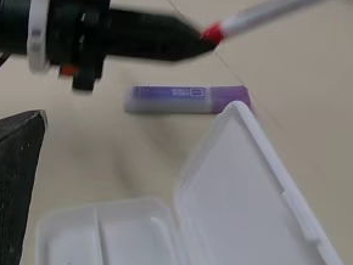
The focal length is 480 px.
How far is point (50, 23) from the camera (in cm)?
28.6
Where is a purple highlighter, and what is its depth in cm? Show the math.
Position in the image: (188, 100)
Edge pixels: (127, 99), (250, 99)
Span in the image = 250 - 127 = 123 px
True span ≈ 10.9 cm
Distance = focal length · true span / span in the image = 480 · 10.9 / 123 = 42.5 cm
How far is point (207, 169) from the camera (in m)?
0.298
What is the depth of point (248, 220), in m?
0.249
